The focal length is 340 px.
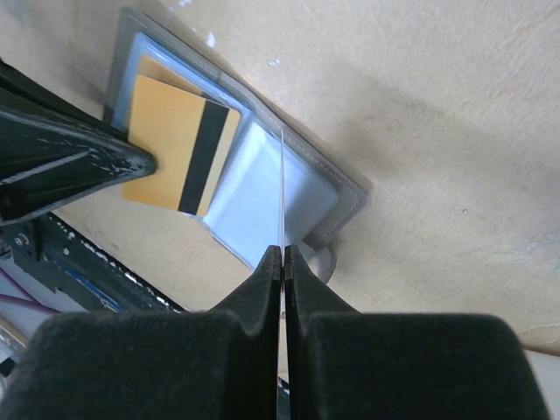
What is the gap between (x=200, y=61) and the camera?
18.3cm

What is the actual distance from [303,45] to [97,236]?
0.263 m

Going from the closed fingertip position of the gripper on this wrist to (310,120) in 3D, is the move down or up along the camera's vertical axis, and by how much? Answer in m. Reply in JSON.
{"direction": "up", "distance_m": 0.064}

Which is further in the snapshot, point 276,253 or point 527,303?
point 527,303

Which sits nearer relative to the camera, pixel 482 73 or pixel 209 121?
pixel 482 73

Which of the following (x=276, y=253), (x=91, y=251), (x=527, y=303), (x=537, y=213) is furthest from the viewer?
(x=91, y=251)

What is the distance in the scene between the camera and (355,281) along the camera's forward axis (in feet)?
0.702

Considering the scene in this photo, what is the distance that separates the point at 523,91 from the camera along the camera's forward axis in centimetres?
13.2

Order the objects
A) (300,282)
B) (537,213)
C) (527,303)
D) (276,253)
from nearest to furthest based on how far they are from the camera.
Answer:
(300,282)
(276,253)
(537,213)
(527,303)

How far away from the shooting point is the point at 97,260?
0.334 meters

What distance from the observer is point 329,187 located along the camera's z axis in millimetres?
188

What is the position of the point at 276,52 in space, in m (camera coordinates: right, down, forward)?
(-0.005, -0.078, 0.164)

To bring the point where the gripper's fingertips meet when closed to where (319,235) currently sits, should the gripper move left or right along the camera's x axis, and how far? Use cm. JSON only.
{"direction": "right", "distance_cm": 2.2}

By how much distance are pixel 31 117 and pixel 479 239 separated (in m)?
0.216

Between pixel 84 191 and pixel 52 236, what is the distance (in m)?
0.212

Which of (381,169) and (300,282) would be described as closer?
(300,282)

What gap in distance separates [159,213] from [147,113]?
0.100m

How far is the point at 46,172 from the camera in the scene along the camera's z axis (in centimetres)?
17.3

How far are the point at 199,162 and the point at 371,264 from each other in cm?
11.7

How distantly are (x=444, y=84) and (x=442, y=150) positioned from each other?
2.9 centimetres

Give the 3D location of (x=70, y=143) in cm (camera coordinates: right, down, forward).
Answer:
(-10.7, -3.5, 16.9)

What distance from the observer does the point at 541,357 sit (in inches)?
7.14

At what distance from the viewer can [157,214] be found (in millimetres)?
264

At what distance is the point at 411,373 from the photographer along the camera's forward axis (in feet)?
0.101

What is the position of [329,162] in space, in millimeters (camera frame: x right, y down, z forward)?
(23, -28, 181)

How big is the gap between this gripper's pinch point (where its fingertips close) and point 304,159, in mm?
60

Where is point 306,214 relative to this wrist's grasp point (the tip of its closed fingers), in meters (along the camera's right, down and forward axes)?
(0.013, -0.016, 0.052)
